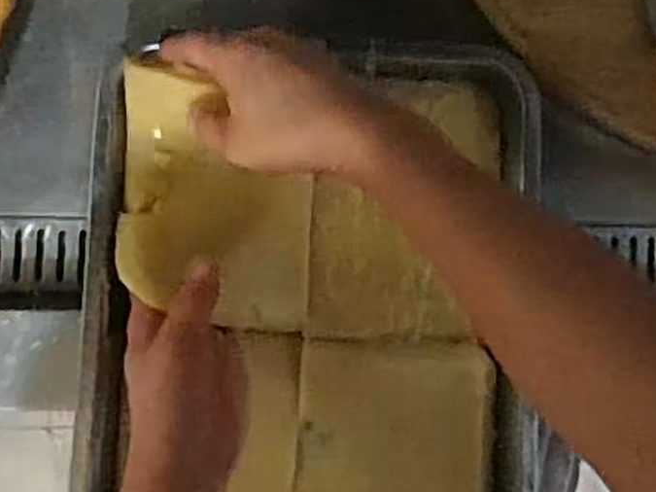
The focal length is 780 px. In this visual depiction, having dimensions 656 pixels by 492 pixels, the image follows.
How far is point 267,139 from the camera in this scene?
40.9cm

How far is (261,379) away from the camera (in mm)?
528

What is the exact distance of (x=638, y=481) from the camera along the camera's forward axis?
336 mm

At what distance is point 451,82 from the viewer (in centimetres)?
51.4

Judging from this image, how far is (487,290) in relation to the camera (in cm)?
36.9

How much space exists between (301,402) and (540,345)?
0.215 m

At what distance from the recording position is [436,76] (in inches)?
20.28

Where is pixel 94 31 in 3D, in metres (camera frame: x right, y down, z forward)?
(-0.174, -0.161, 0.563)

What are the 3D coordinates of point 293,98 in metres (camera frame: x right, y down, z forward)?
(-0.018, -0.079, 0.403)

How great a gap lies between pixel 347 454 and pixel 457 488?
7.3 cm

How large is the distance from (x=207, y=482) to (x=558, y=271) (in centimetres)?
21.3

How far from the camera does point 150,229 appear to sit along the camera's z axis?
483mm

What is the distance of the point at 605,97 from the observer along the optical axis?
531mm

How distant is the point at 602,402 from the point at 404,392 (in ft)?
0.679

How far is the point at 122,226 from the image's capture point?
484 mm

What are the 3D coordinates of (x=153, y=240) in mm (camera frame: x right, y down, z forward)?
(-107, -6, 482)
